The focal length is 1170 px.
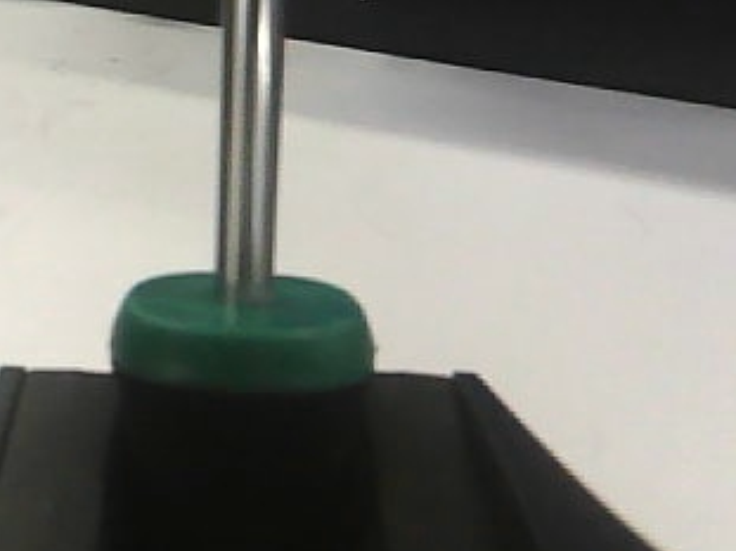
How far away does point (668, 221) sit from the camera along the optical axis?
1.981ft

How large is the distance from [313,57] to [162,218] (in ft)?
0.481

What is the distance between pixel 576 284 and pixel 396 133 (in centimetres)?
13.3

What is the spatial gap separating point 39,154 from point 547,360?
29.5 centimetres

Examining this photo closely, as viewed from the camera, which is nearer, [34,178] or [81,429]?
[81,429]

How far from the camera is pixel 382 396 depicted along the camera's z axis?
0.115 m

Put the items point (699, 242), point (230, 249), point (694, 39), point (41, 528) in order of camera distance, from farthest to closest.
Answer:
point (694, 39), point (699, 242), point (230, 249), point (41, 528)

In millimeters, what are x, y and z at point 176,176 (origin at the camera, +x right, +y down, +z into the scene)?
(-103, -53, 626)

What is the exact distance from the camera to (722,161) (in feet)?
2.061

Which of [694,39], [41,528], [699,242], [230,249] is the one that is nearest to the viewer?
[41,528]

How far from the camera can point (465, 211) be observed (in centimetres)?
60.9

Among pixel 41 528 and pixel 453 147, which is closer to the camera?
pixel 41 528

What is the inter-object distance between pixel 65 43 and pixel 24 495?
642 mm

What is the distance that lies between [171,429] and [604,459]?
434 millimetres

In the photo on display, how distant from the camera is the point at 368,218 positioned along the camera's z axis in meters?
0.606

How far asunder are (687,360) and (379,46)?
0.254m

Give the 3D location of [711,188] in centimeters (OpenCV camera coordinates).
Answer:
(17.2, -4.6, 61.7)

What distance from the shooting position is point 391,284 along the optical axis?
1.904 ft

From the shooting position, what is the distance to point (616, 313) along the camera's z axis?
0.568m

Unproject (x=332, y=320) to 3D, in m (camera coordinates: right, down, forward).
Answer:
(-0.003, 0.004, 0.110)

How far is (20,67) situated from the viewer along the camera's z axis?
26.94 inches

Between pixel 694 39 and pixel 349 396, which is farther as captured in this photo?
pixel 694 39

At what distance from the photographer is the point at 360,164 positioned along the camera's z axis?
0.631 m
